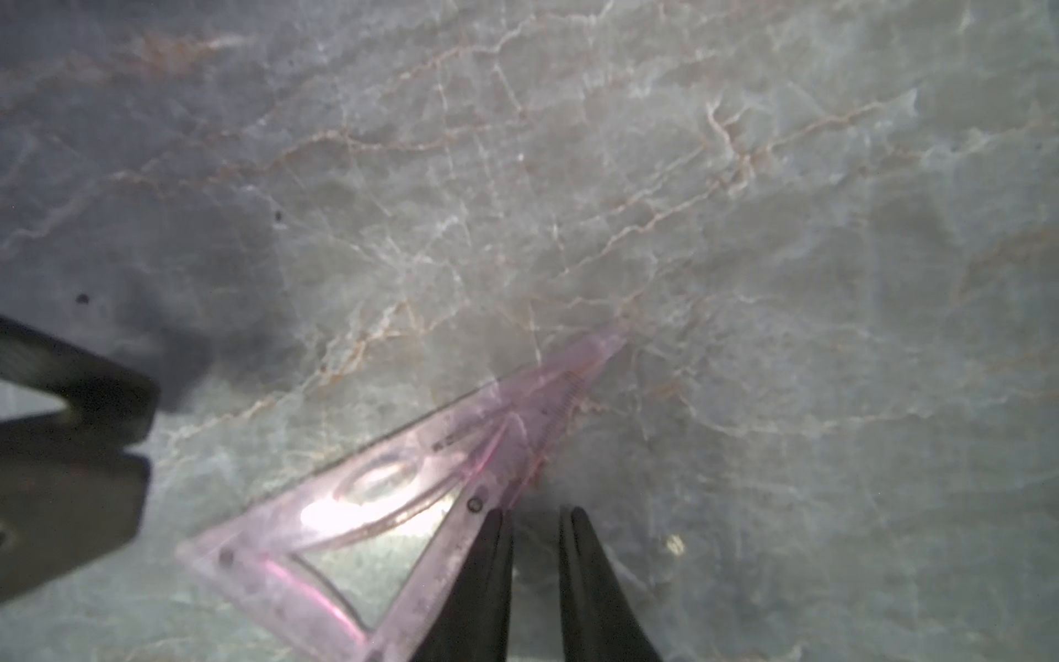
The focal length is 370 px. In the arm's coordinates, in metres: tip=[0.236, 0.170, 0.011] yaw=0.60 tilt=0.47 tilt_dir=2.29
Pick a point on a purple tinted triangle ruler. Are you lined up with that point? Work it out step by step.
Purple tinted triangle ruler: at (476, 449)
Where the gripper would land: (533, 526)
Error right in the image ≈ -0.016 m
Error up in the image ≈ 0.019 m
Image right, in the arm's axes = (cos(yaw), sin(yaw)) = (cos(0.60), sin(0.60)) = (0.825, 0.565)
Image up, in the arm's axes = (-sin(yaw), cos(yaw)) = (-0.565, 0.825)
Move = error right × image right + error up × image up = -0.016 × (0.825, 0.565) + 0.019 × (-0.565, 0.825) = (-0.024, 0.007) m
Target = tip + move = (0.236, 0.170) + (-0.024, 0.007) = (0.212, 0.177) m
Length of the move = √((-0.024)² + 0.007²) = 0.025 m
Lined up (within 0.02 m)? 0.025 ≥ 0.02, so no
